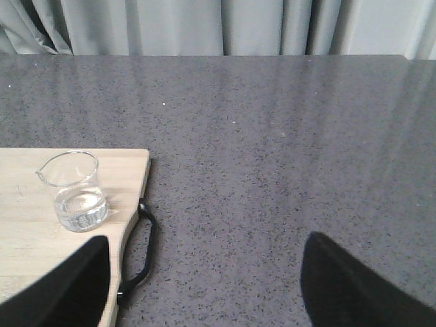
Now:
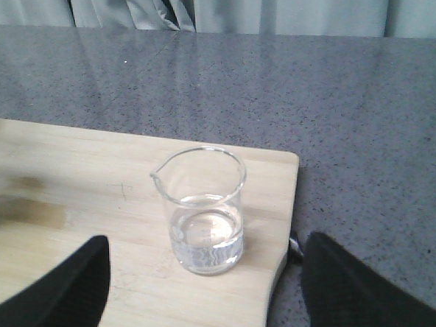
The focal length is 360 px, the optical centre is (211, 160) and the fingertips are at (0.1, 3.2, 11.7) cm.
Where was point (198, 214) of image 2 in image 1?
[74, 196]
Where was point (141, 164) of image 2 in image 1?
[31, 169]
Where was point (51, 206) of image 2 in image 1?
out of view
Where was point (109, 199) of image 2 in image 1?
[9, 196]
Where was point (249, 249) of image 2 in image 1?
[112, 213]
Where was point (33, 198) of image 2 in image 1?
out of view
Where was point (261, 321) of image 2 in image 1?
[118, 249]
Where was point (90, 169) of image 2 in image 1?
out of view
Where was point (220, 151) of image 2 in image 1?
[80, 152]
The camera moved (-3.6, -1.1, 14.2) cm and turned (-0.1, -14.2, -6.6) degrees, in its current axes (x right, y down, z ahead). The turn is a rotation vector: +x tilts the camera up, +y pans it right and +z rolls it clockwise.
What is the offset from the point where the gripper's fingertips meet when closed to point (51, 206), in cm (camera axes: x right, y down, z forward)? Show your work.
Same point in image 1: out of view, so can't triangulate
Estimated depth ≈ 26.2 cm
Right of the camera = (x − centre x) × depth ÷ focal length = (51 − 211) × 26.2 ÷ 360 = -11.6 cm
Down from the camera = (y − centre y) × depth ÷ focal length = (206 − 160) × 26.2 ÷ 360 = 3.3 cm
Offset = (right, down, depth) − fingertips = (-11.6, 3.3, 26.2) − (0.1, 3.2, 11.7) = (-11.7, 0.1, 14.5) cm
Between the fingers? no
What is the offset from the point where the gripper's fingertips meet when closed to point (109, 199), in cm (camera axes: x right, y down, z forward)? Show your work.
Same point in image 1: (9, 196)
Lens distortion: small
With the camera's turn undone = (9, 196) rotated by (0.1, 14.2, 6.6) degrees = (111, 176)
Parallax in y = 176 − 199 = -23 px
Pixels from centre = 176 − 160 = 16 px
Depth = (focal length × move down − pixels from centre × move ahead) ÷ parallax = (360 × (-1.1) − 16 × 14.2) ÷ (-23) = (-396 − 227.2) ÷ (-23) = -623.2 ÷ (-23) = 27.1 cm
Right of the camera = (x − centre x) × depth ÷ focal length = (109 − 211) × 27.1 ÷ 360 = -7.7 cm
Down from the camera = (y − centre y) × depth ÷ focal length = (199 − 160) × 27.1 ÷ 360 = 2.9 cm
Offset = (right, down, depth) − fingertips = (-7.7, 2.9, 27.1) − (0.1, 3.2, 11.7) = (-7.8, -0.3, 15.4) cm
Between the fingers? no
